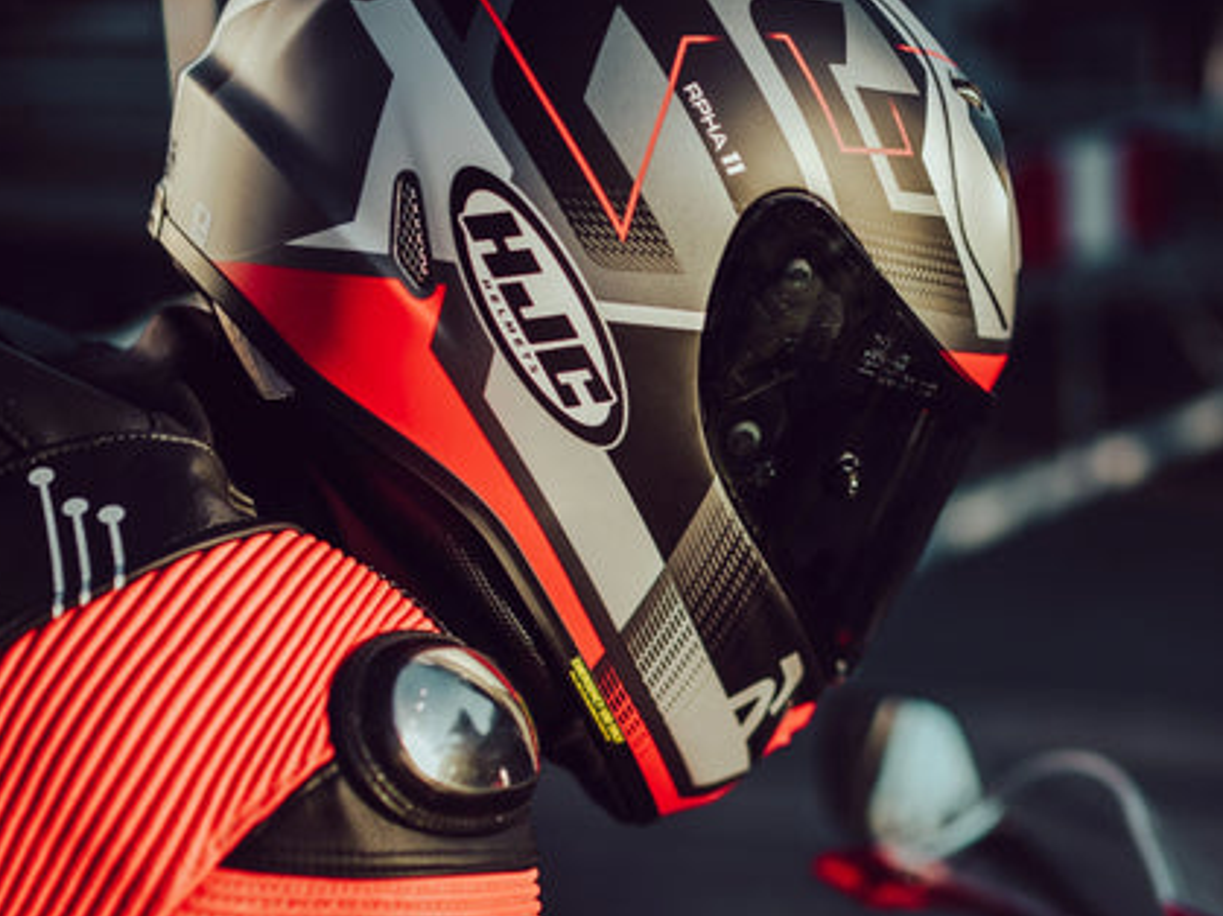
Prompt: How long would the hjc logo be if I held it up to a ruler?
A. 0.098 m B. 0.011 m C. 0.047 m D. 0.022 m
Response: A.

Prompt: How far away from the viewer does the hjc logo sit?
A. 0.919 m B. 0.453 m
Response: A.

